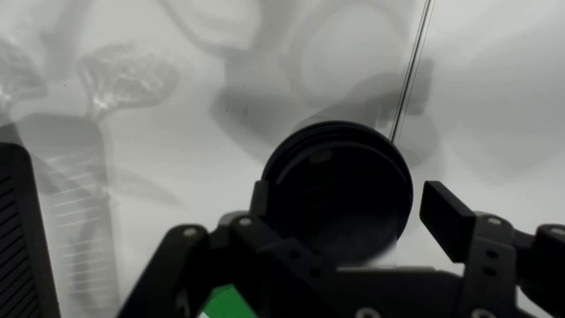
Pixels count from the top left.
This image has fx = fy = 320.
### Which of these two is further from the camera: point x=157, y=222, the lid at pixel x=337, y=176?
point x=157, y=222

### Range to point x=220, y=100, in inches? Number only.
9.6

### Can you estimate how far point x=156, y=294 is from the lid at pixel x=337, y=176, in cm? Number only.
9.4

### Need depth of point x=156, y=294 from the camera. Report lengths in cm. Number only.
8.4

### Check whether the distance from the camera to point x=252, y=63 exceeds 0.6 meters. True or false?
false

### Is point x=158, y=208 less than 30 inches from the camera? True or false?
true

